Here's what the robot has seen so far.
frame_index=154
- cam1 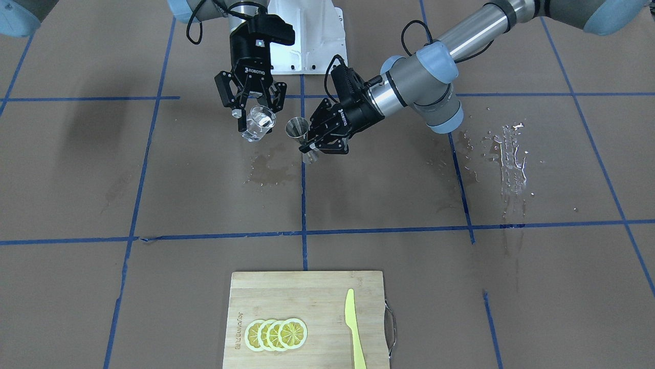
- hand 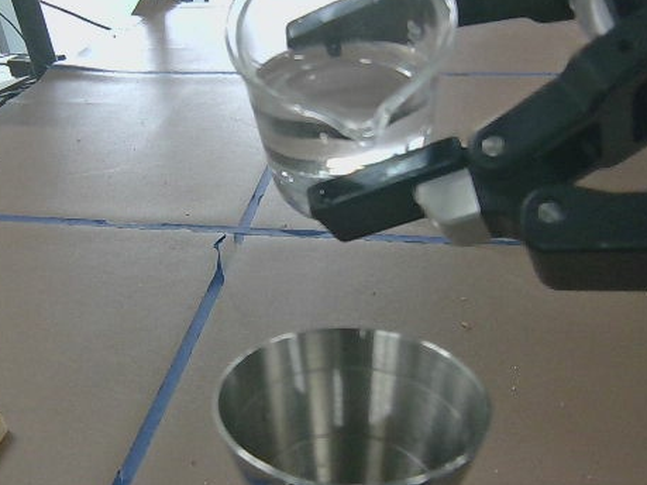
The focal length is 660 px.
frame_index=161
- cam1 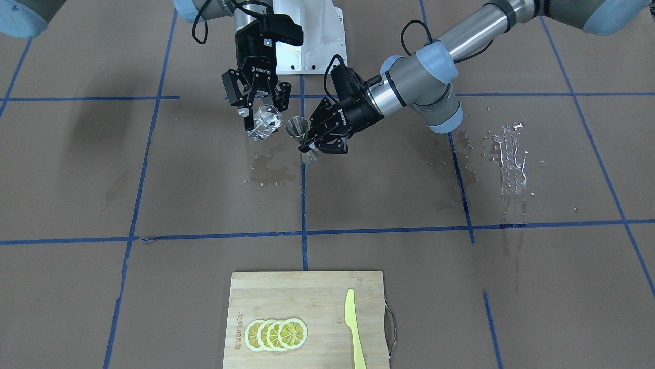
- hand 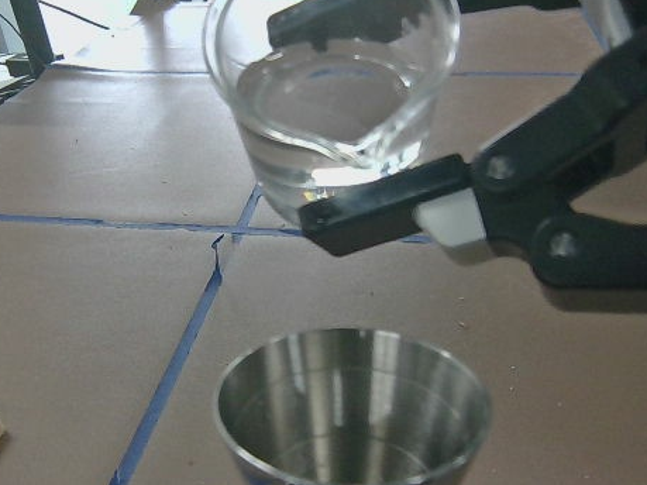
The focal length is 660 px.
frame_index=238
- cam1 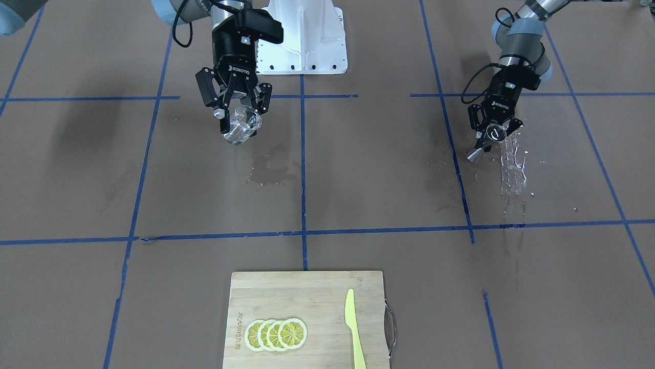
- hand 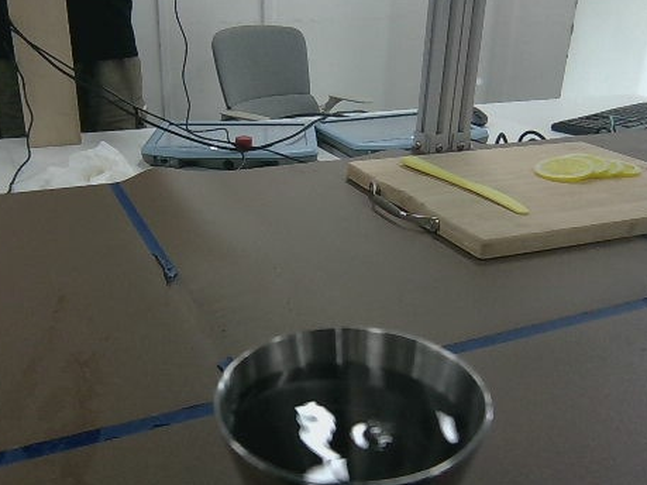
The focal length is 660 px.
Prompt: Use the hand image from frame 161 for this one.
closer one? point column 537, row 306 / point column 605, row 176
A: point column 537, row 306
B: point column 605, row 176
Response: B

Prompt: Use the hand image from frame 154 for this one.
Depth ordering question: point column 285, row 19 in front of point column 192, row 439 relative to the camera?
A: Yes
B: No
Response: A

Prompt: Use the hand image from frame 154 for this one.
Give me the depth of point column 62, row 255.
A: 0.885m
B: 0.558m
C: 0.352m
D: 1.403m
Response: B

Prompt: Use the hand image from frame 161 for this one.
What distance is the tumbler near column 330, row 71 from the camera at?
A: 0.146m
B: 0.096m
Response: A

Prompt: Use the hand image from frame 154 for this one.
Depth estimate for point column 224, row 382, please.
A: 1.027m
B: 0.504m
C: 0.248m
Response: C

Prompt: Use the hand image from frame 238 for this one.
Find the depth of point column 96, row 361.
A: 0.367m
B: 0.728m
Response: A

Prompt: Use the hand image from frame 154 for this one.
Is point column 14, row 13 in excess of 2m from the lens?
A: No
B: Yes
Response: A

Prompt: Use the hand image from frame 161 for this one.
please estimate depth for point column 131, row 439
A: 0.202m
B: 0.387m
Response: B

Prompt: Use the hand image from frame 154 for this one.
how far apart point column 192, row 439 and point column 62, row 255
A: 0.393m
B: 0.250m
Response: B

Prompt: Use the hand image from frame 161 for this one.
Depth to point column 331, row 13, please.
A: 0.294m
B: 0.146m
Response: B

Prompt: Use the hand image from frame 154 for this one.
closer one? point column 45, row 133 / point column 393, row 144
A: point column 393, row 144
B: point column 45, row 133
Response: A

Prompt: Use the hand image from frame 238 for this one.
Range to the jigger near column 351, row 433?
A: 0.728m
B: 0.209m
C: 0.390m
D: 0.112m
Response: B

